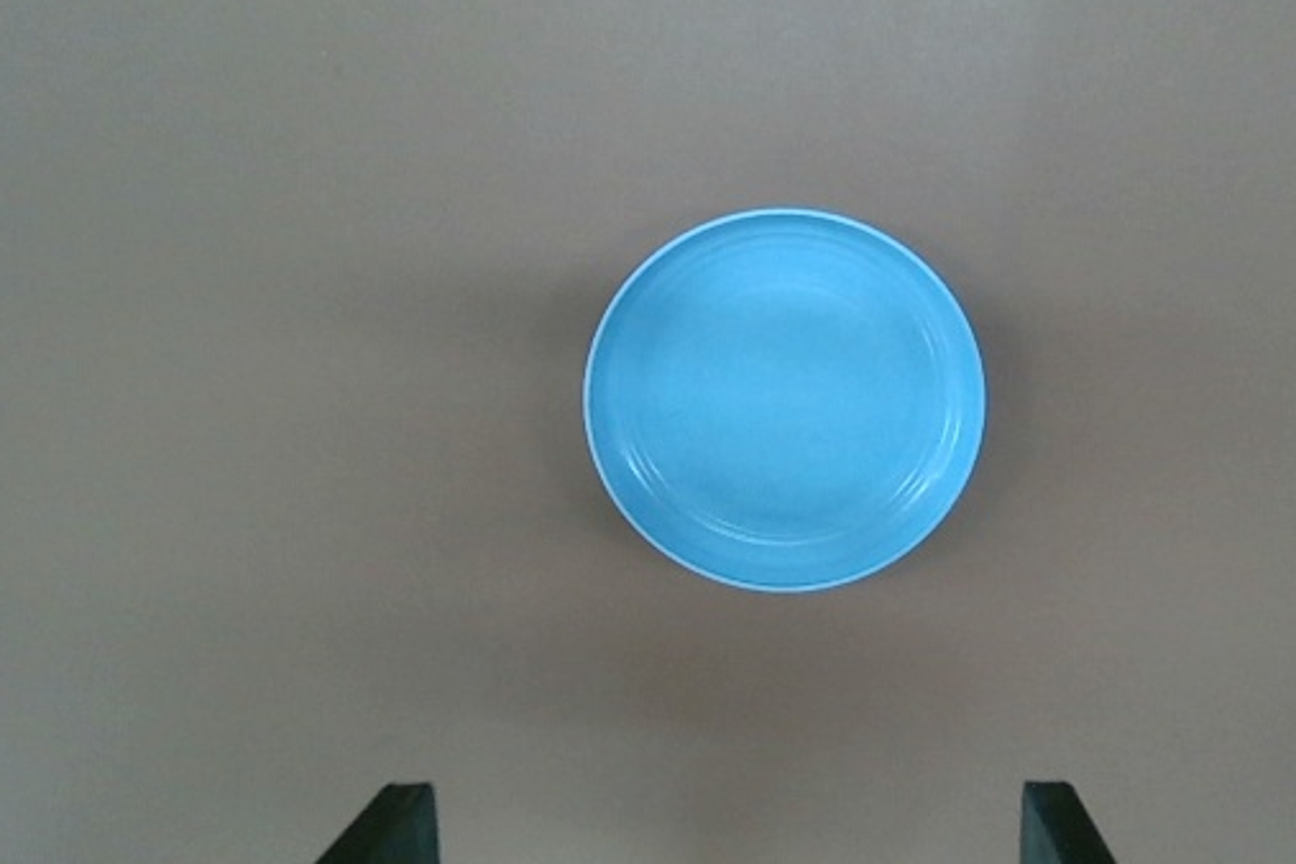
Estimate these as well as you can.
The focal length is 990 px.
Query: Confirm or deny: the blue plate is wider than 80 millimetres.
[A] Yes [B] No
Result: [A]
